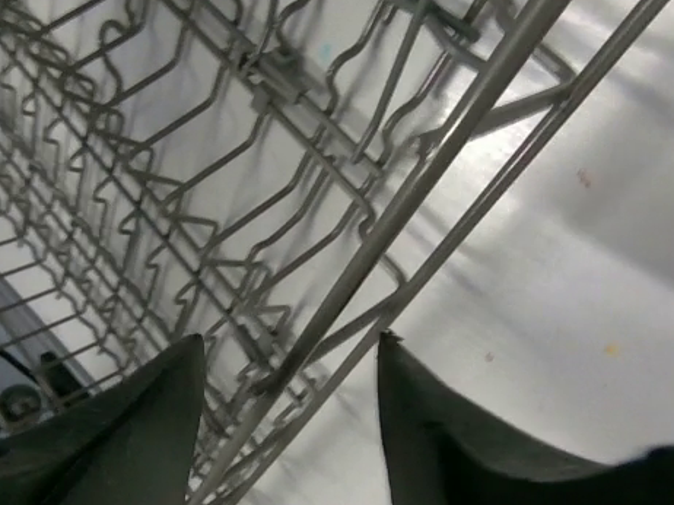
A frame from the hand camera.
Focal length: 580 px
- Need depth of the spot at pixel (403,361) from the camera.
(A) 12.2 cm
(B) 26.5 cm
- A
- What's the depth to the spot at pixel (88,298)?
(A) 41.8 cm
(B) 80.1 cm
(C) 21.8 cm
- A
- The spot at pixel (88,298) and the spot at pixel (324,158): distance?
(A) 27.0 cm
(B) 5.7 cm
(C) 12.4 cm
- A
